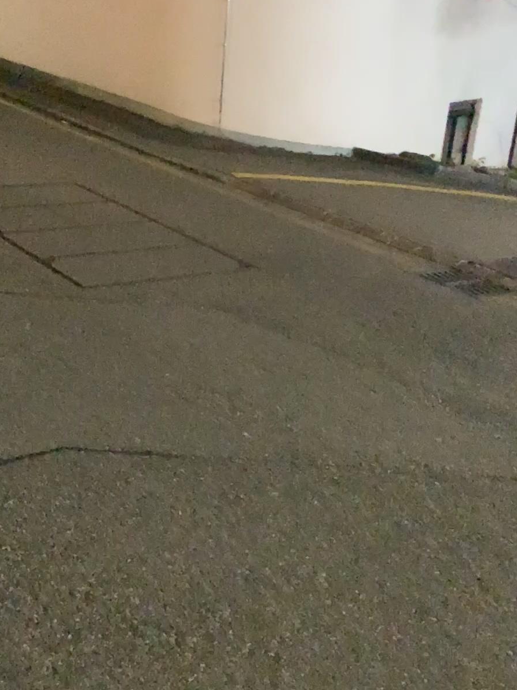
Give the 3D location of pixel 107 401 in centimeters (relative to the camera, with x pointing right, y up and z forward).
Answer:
(-59, -22, 356)

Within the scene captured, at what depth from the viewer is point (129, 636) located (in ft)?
7.58

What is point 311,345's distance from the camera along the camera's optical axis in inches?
173

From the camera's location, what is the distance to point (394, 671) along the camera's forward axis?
2.31m

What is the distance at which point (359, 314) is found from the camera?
16.1 ft

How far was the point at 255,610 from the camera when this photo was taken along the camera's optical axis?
248 centimetres

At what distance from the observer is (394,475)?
3.30 m

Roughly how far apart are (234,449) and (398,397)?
959mm

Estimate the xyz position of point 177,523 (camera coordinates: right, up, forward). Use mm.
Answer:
(-251, -552, 2824)

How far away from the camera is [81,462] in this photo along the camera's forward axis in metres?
3.10

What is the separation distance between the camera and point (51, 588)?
245 cm

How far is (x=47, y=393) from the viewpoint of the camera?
3.56 metres

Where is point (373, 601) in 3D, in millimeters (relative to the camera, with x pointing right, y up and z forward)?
(321, -720, 2582)
